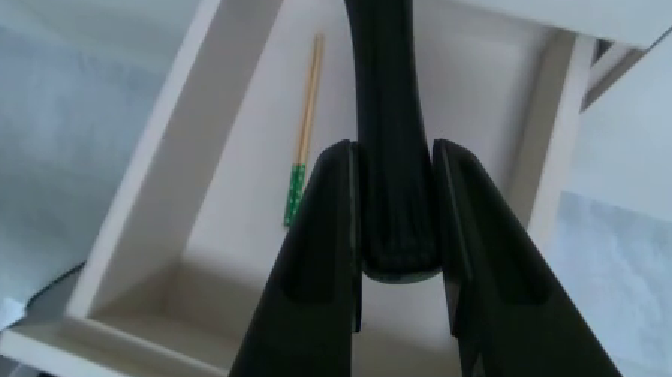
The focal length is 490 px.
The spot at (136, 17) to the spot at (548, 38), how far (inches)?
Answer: 20.0 in
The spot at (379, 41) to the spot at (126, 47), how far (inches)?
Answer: 29.7 in
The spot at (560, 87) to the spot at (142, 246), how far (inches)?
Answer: 16.0 in
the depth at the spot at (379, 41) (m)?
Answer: 0.135 m
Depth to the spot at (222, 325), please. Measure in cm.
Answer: 53.2 cm
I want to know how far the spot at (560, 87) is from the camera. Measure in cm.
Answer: 42.2 cm
